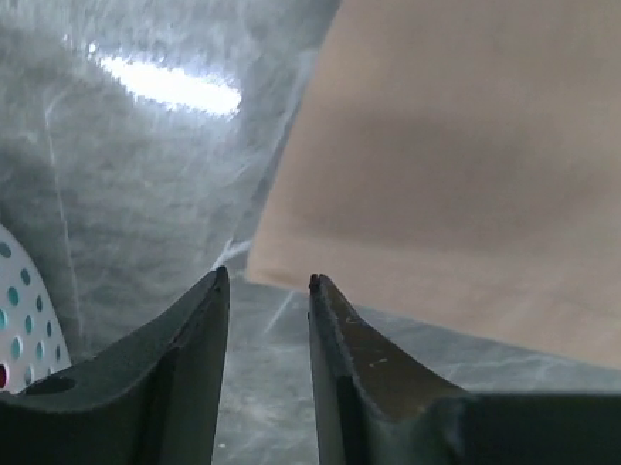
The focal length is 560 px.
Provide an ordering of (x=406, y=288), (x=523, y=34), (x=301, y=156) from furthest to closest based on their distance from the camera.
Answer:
1. (x=406, y=288)
2. (x=301, y=156)
3. (x=523, y=34)

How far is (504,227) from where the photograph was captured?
0.188 meters

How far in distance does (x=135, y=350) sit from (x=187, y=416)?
0.014m

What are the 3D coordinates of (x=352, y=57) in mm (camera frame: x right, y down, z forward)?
(12, -51, 161)

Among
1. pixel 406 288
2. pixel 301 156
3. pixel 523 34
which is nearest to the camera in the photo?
pixel 523 34

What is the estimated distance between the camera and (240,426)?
0.241 metres

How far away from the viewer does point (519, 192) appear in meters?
0.181

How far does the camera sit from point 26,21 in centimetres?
15.8

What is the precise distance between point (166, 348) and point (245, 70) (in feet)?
0.324

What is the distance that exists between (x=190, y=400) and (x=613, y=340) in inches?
6.98

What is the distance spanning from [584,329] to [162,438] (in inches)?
7.11

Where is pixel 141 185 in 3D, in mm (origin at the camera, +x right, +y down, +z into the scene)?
(-57, -16, 184)

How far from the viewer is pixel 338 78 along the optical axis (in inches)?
6.47

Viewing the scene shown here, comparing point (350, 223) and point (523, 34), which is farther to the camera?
point (350, 223)

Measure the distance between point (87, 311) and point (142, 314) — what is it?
22 millimetres

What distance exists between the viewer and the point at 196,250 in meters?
0.196

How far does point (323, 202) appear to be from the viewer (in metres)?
0.185

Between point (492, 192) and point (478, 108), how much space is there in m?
0.029

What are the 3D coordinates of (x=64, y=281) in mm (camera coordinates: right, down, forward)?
(-92, 18, 204)

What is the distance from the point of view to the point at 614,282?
0.198m

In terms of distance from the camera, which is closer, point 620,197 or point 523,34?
point 523,34

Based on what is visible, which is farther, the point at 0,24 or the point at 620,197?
the point at 620,197

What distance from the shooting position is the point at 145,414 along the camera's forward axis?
68 mm
